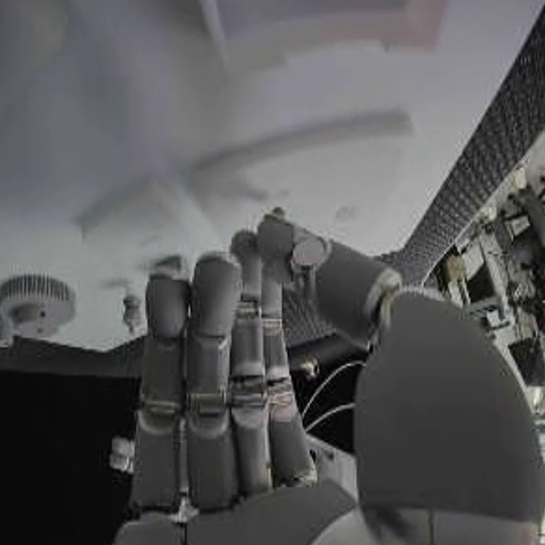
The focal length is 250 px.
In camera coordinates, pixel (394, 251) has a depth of 26 cm.
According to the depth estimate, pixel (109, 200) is 11 cm from the camera.
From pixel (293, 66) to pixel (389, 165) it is 8 cm.
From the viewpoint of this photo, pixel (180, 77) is 8 cm away.
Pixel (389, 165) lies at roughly 14 cm from the camera.
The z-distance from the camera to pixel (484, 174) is 16 cm.
